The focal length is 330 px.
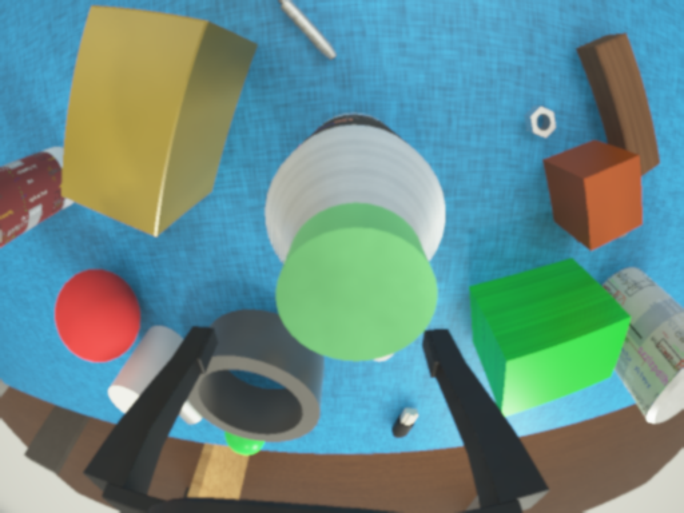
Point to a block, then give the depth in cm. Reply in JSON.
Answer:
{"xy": [545, 334], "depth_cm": 15.4}

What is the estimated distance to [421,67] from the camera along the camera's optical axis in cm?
15.3

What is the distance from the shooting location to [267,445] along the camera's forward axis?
317 millimetres

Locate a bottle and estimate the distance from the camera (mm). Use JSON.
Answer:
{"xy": [356, 249], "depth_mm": 55}

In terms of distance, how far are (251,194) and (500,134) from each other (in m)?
0.150

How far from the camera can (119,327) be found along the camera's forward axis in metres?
0.184

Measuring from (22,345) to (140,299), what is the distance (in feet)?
0.921

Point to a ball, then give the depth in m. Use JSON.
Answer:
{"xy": [96, 315], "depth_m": 0.171}

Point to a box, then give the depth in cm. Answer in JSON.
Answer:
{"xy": [150, 114], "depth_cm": 10.4}

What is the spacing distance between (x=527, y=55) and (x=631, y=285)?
182 mm

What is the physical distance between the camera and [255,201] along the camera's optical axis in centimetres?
19.1

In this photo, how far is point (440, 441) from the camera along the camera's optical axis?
0.306 meters

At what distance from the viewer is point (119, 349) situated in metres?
0.188

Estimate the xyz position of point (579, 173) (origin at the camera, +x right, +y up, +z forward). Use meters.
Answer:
(0.124, 0.044, 0.139)

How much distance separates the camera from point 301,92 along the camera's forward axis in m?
0.162

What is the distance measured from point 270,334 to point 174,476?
104.69 inches

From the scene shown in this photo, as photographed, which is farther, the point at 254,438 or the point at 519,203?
the point at 254,438

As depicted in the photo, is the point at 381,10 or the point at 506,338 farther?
the point at 506,338

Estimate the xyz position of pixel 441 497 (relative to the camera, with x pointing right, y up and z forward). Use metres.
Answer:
(0.721, -1.748, 1.888)

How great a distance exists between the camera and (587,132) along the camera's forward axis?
161 millimetres

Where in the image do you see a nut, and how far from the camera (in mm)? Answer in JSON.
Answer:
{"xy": [545, 124], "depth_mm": 159}

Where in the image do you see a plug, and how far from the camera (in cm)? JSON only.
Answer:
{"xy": [307, 28], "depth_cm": 13.9}

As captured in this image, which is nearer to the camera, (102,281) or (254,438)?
(102,281)
